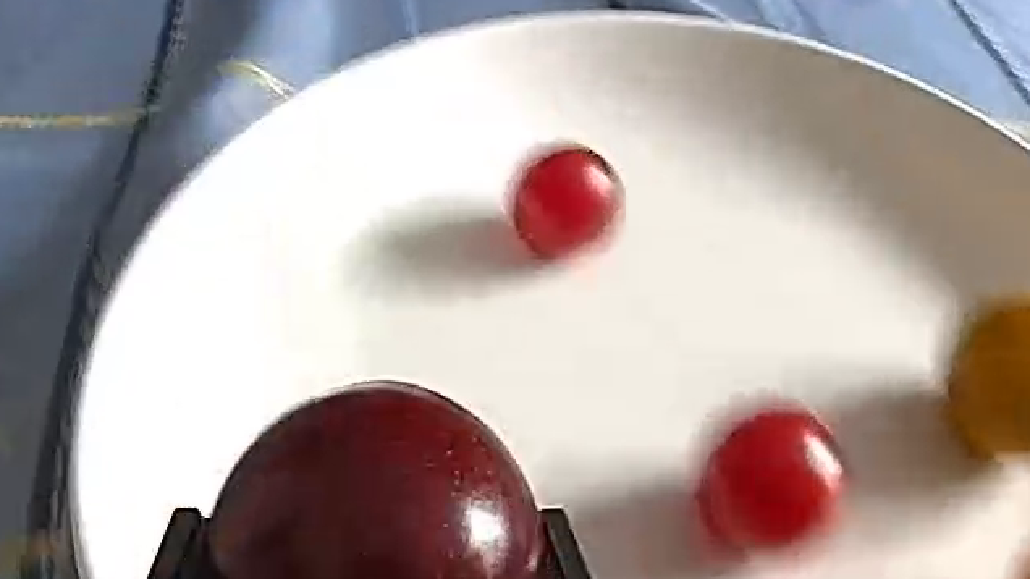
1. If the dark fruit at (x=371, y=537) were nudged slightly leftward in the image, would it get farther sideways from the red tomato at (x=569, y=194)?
yes
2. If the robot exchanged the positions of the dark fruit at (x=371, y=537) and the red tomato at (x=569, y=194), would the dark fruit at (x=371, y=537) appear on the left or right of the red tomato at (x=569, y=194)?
right
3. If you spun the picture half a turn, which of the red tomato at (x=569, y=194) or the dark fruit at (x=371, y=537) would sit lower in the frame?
the red tomato
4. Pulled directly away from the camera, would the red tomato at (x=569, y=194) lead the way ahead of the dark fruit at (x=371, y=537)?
yes
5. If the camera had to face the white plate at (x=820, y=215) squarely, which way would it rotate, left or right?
right
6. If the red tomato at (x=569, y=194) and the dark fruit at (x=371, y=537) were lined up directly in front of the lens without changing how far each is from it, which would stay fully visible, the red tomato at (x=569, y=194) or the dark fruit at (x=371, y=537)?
the dark fruit
